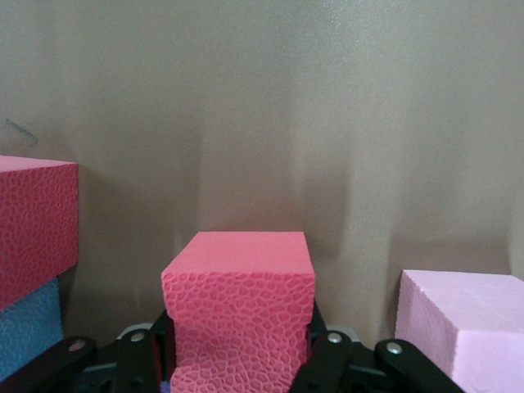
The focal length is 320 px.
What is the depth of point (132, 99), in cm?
17.0
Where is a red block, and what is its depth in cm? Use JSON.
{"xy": [38, 188], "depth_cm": 15.1}
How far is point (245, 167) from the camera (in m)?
0.172
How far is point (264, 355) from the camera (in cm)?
13.0
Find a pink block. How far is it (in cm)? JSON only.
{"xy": [239, 288], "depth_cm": 12.5}
